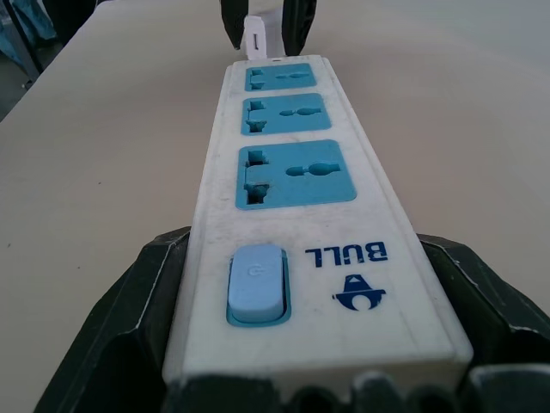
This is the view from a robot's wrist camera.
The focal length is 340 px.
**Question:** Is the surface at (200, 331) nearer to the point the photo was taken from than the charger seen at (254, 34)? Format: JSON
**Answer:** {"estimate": true}

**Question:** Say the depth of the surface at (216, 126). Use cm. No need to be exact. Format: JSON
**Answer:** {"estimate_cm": 13}

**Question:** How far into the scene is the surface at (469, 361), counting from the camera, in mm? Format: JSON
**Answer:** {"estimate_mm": 60}

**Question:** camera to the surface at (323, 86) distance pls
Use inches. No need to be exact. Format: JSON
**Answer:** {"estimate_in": 6}

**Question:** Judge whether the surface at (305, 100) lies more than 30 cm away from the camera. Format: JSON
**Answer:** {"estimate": false}

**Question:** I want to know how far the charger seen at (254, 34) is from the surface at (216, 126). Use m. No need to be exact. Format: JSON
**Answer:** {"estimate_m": 0.15}

